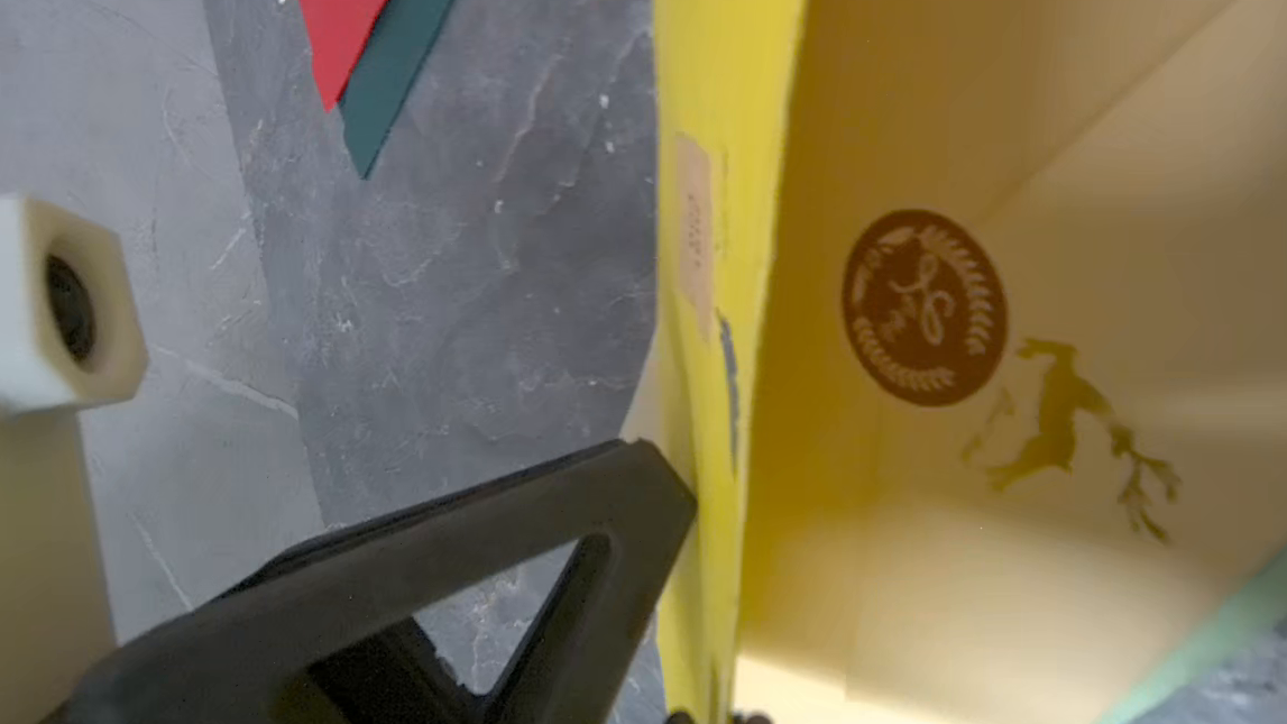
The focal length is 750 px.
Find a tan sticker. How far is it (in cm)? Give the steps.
Position in the image: (922, 284)
Opposite edges: (925, 211), (925, 405)
Size in pixels = 405 − 211 = 194 px
Physical size ≈ 3.0 cm
Distance = focal length × physical size / size in pixels = 750 × 3.0 / 194 = 11.6 cm
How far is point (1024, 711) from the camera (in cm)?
12.4
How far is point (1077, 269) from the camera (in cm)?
10.3
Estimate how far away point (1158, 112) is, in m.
0.092
